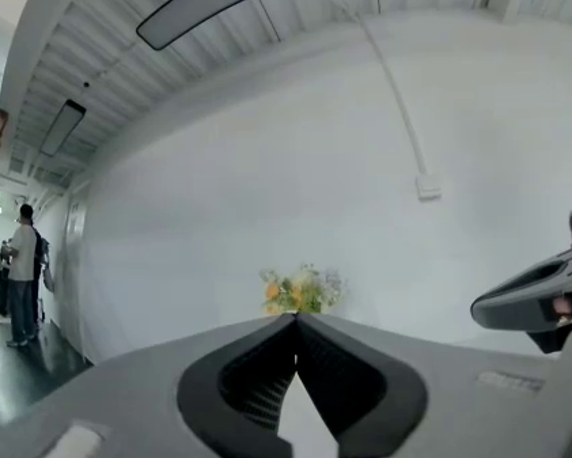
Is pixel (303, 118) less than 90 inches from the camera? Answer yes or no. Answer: Yes.
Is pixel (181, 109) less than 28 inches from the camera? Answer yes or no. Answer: No.
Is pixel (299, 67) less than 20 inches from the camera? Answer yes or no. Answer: No.
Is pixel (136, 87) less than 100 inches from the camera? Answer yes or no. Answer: Yes.
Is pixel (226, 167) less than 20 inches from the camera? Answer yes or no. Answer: No.
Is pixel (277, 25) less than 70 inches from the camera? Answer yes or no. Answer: Yes.
